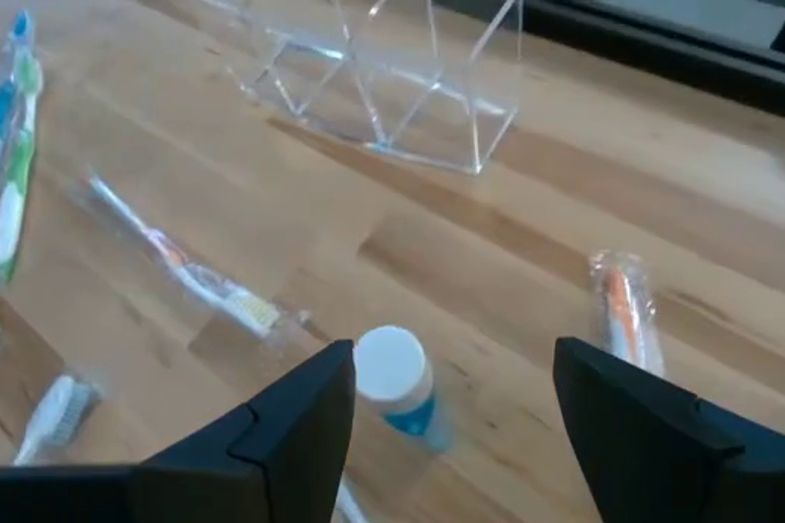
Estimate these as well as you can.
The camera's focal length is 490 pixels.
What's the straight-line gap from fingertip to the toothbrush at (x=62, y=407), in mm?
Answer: About 222 mm.
